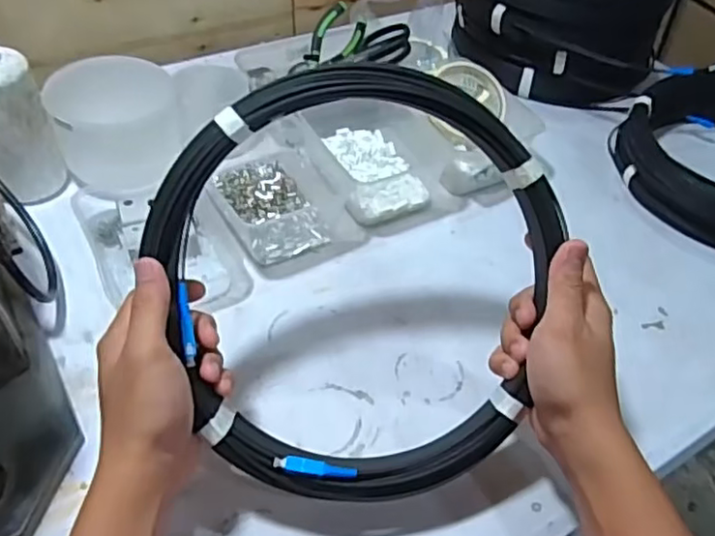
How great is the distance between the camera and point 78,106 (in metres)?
0.646

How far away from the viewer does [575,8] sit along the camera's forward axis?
2.391ft

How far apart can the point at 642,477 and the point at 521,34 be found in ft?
1.923

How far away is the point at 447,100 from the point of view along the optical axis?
1.358 ft

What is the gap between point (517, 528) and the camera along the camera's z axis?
0.443 metres

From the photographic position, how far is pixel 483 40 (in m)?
0.813

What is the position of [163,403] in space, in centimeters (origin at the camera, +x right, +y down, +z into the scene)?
(-10.9, 7.7, 37.1)

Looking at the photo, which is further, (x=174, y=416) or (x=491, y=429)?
(x=491, y=429)

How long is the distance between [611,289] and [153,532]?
0.455 meters

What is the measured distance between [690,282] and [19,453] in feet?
1.954

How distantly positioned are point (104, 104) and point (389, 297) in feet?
1.137

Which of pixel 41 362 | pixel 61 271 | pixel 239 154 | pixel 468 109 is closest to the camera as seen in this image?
pixel 468 109

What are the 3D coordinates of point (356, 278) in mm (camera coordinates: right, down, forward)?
(-1, 10, 619)

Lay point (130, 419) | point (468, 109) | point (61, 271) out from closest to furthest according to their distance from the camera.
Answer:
point (130, 419)
point (468, 109)
point (61, 271)

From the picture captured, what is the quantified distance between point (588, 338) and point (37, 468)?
38.7cm

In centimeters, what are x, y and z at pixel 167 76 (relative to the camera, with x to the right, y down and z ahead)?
(-19.9, -20.1, 68.7)

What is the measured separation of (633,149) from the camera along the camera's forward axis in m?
0.680

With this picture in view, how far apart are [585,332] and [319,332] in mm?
257

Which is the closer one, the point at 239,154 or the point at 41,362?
the point at 41,362

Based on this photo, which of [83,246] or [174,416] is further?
[83,246]

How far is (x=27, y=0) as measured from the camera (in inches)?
33.76

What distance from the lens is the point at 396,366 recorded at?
547 mm

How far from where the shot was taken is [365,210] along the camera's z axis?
0.656 meters
